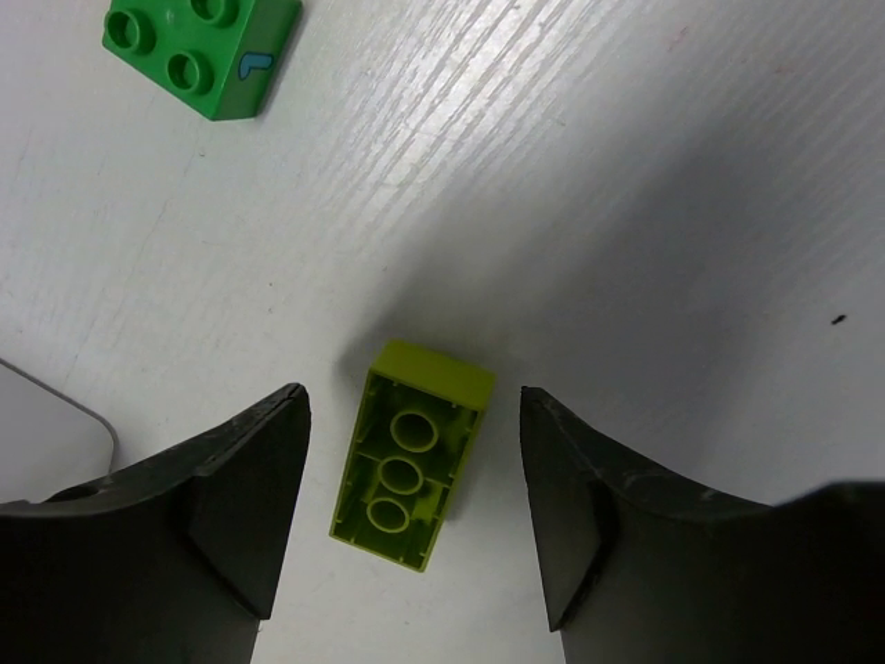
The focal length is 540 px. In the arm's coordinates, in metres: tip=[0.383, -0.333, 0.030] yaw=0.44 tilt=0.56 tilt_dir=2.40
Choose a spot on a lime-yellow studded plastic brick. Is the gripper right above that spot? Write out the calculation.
Lime-yellow studded plastic brick: pixel (425, 400)
Where the gripper would land: (412, 398)
Offset right in the picture ≈ 0.003 m
Offset up in the picture ≈ -0.001 m
Picture right, in the arm's axes = (cos(yaw), sin(yaw)) = (cos(0.44), sin(0.44)) = (0.905, 0.426)
Picture up, in the arm's axes = (-sin(yaw), cos(yaw)) = (-0.426, 0.905)
Move = offset right × picture right + offset up × picture up = 0.003 × (0.905, 0.426) + (-0.001) × (-0.426, 0.905) = (0.003, 0.000) m
New position = tip + move = (0.383, -0.333) + (0.003, 0.000) = (0.386, -0.333) m
Distance to move = √(0.003² + 0.000²) = 0.003 m
Lined up (within 0.02 m)? 0.003 < 0.02, so yes
